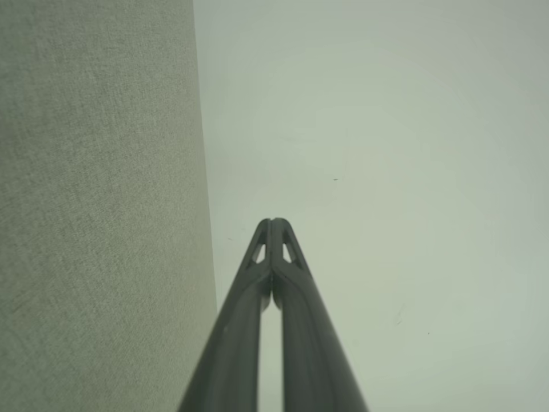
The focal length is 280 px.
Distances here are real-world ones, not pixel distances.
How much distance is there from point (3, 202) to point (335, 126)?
1.677 ft

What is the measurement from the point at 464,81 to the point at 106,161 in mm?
557

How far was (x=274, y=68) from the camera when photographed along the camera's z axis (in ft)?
1.648

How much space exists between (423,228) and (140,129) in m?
0.587

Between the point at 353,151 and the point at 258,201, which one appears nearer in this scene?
the point at 353,151

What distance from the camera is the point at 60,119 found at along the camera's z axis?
0.114 m

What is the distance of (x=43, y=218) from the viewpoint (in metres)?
0.114

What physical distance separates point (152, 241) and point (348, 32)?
1.528 ft

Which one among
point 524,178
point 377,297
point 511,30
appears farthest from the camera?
point 377,297

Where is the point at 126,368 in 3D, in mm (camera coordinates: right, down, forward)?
(-101, 111, 188)

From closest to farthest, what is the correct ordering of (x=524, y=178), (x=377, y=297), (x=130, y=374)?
1. (x=130, y=374)
2. (x=524, y=178)
3. (x=377, y=297)

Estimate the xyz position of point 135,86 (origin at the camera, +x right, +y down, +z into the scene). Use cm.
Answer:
(-8.3, -7.1, 16.1)

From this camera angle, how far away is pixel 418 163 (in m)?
0.540

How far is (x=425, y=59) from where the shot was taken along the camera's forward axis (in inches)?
18.28

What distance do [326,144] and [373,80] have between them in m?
0.139

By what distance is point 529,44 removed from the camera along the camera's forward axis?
42.3 centimetres

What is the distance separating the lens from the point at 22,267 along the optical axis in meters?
0.108

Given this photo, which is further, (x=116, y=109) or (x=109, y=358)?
(x=109, y=358)

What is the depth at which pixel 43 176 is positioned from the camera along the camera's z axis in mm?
111

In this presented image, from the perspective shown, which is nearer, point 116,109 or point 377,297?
point 116,109

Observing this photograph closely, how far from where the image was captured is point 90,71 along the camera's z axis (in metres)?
0.126

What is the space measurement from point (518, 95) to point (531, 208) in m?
0.225

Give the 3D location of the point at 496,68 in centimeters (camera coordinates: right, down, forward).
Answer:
(36.7, -22.7, 45.0)
